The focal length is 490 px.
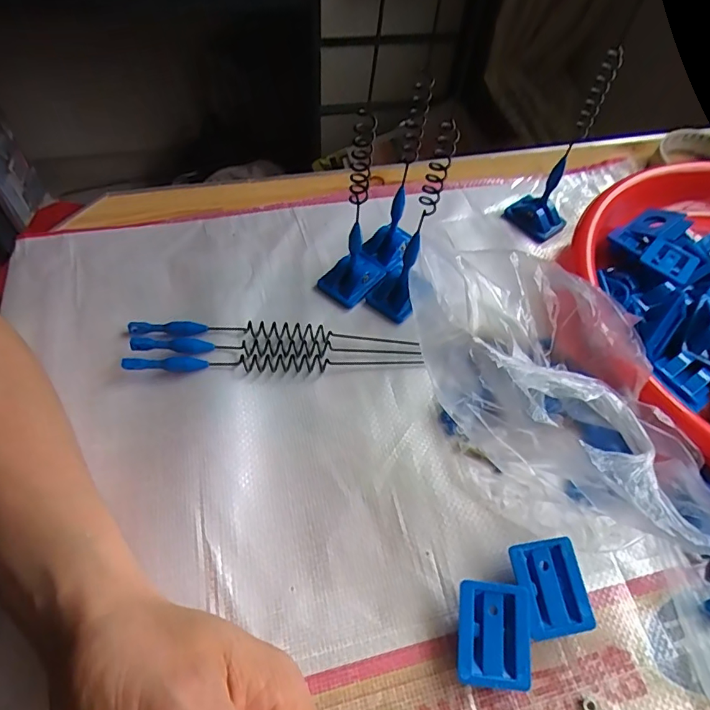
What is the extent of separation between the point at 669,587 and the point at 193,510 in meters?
0.264

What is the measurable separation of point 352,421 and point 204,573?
0.388ft

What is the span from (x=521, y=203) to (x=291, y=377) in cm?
26.4

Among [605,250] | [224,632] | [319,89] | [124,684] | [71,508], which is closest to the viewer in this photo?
[124,684]

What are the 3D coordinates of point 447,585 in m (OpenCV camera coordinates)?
(0.049, 0.124, 0.261)

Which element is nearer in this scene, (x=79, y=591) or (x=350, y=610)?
(x=79, y=591)

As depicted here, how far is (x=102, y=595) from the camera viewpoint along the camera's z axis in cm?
18.6

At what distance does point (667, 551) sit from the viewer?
0.281 meters

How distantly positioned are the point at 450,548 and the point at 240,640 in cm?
13.0

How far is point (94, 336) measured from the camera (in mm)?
336

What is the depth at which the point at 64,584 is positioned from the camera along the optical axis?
7.48 inches

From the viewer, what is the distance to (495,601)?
0.244 meters

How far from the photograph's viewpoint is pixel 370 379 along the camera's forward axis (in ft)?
1.077

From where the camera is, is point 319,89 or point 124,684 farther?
point 319,89

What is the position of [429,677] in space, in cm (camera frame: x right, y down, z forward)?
(3.7, 15.7, 23.7)

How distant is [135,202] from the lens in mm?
409

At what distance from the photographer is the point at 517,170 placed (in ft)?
1.532

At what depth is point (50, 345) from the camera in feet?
1.090

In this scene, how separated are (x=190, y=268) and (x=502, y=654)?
1.054 ft

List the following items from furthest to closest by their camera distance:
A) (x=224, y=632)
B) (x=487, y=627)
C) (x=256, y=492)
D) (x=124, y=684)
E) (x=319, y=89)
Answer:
1. (x=319, y=89)
2. (x=256, y=492)
3. (x=487, y=627)
4. (x=224, y=632)
5. (x=124, y=684)

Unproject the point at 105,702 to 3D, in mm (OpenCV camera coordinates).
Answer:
(-78, 109, 153)

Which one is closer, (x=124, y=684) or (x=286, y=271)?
(x=124, y=684)

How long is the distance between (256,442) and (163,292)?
0.145 meters
